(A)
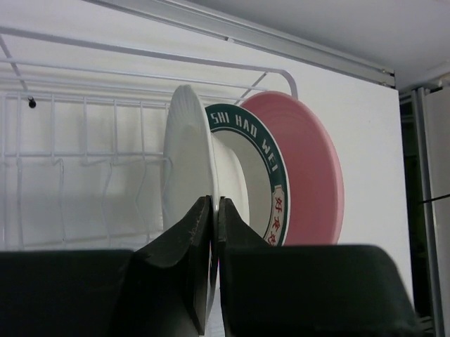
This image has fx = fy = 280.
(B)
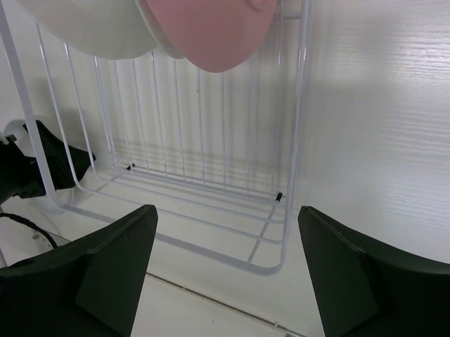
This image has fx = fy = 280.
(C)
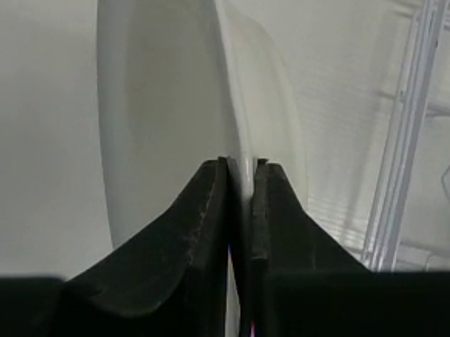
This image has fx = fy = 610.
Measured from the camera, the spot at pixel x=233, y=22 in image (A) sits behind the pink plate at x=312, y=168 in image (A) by 0.210 meters.
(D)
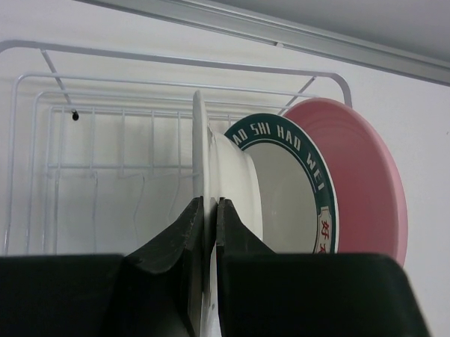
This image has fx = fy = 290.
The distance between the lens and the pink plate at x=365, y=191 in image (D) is 0.198 meters.
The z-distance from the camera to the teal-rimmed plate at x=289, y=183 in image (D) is 0.222 meters.
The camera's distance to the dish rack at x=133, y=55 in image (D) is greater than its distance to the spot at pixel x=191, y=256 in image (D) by 0.270 meters.
